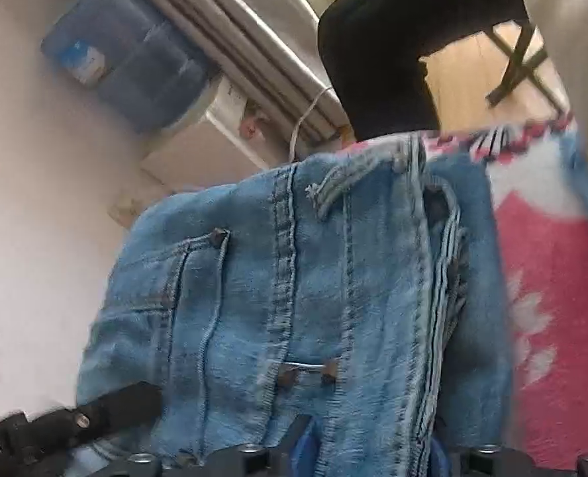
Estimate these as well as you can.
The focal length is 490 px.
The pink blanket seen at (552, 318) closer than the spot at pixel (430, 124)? Yes
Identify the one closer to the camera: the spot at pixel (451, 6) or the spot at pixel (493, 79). The spot at pixel (451, 6) is nearer.
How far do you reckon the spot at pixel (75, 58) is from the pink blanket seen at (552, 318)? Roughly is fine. My estimate is 1.00 meters.
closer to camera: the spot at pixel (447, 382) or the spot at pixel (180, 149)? The spot at pixel (447, 382) is in front.
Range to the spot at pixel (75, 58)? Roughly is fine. Estimated at 0.91 meters.
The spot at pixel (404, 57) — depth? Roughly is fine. 0.65 meters, roughly.
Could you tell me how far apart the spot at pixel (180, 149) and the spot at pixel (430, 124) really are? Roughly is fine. About 0.60 meters.
